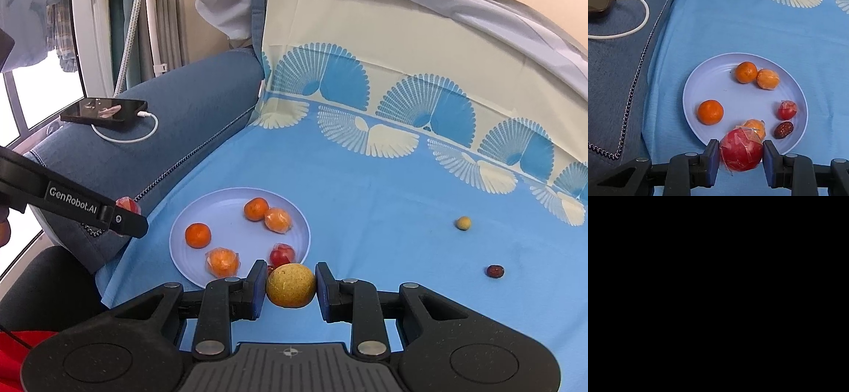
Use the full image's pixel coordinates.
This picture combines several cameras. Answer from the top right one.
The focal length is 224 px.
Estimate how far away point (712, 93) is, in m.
0.359
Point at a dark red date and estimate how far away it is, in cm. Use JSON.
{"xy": [783, 129], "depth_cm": 33.3}
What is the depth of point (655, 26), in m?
0.377
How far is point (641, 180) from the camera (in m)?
0.076
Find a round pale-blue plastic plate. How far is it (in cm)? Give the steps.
Pixel: (718, 82)
Edge pixels: (682, 93), (808, 108)
Apparent span = √((808 − 682)² + (108 − 93)²) = 127 px
True span ≈ 20.1 cm
Distance from the camera = focal length × true span / apparent span = 224 × 20.1 / 127 = 35.5 cm
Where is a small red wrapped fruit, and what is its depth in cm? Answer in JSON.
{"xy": [787, 110], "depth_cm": 34.7}
